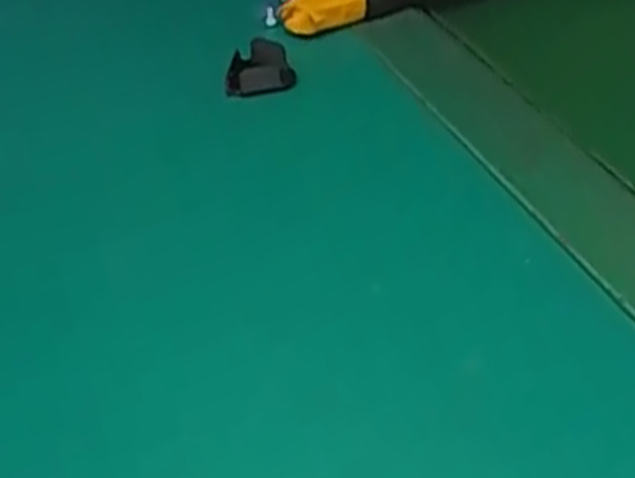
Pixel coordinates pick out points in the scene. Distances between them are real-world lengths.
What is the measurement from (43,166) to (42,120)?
3.04 inches

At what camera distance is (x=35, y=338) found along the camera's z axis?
113.7cm

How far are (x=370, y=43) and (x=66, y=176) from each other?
491 mm

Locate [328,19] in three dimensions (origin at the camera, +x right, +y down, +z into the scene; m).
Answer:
(0.007, -0.135, 0.589)

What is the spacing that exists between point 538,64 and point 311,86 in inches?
9.37

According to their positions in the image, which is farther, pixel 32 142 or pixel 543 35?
pixel 32 142

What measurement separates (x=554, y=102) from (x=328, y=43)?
9.96 inches

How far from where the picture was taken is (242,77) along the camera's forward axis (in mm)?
540

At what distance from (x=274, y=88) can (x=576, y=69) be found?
0.299m

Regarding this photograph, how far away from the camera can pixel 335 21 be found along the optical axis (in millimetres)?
592

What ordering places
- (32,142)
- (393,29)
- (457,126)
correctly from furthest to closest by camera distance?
(32,142), (393,29), (457,126)

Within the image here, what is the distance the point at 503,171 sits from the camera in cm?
48.3

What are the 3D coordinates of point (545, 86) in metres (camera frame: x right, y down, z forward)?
(0.174, -0.116, 0.740)

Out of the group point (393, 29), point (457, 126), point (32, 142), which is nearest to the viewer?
point (457, 126)

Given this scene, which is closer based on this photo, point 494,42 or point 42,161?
point 494,42

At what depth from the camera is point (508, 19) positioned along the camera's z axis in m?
0.665

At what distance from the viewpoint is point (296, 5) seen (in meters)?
0.586

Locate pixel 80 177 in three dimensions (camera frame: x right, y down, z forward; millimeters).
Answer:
(-246, -64, 986)

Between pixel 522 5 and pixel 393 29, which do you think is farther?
pixel 522 5

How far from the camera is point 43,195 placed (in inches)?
39.54

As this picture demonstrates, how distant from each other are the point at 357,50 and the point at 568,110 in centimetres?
26.9

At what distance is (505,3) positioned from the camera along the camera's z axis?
0.649m

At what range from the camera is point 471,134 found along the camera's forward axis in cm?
50.6
